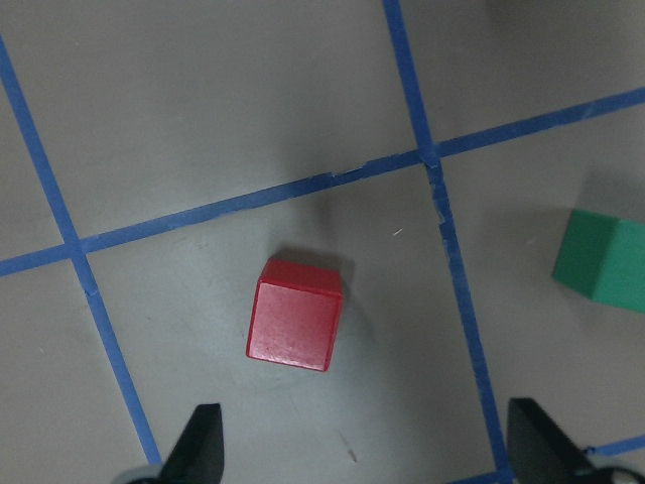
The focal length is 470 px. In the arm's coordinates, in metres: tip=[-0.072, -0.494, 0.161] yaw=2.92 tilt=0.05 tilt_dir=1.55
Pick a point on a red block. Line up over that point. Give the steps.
Red block: at (298, 297)
Going straight down, the gripper lands at: (343, 292)
Offset right in the image ≈ -0.026 m
Offset up in the image ≈ 0.013 m
Image right, in the arm's axes = (cos(yaw), sin(yaw)) = (cos(2.92), sin(2.92)) = (-0.976, 0.220)
Image up, in the arm's axes = (-sin(yaw), cos(yaw)) = (-0.220, -0.976)
Move = offset right × image right + offset up × image up = -0.026 × (-0.976, 0.220) + 0.013 × (-0.220, -0.976) = (0.023, -0.018) m
New position = tip + move = (-0.072, -0.494) + (0.023, -0.018) = (-0.049, -0.512) m
Distance to move = √(0.023² + (-0.018)²) = 0.029 m
Lined up before moving (within 0.02 m)? 0.029 ≥ 0.02, so no
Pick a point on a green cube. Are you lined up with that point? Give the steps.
Green cube: at (601, 259)
Going straight down, the gripper lands at: (343, 292)
Offset right in the image ≈ 0.144 m
Offset up in the image ≈ 0.029 m
Image right, in the arm's axes = (cos(yaw), sin(yaw)) = (cos(2.92), sin(2.92)) = (-0.976, 0.220)
Image up, in the arm's axes = (-sin(yaw), cos(yaw)) = (-0.220, -0.976)
Move = offset right × image right + offset up × image up = 0.144 × (-0.976, 0.220) + 0.029 × (-0.220, -0.976) = (-0.147, 0.003) m
New position = tip + move = (-0.072, -0.494) + (-0.147, 0.003) = (-0.219, -0.491) m
Distance to move = √((-0.147)² + 0.003²) = 0.147 m
Lined up (within 0.02 m)? 0.147 ≥ 0.02, so no
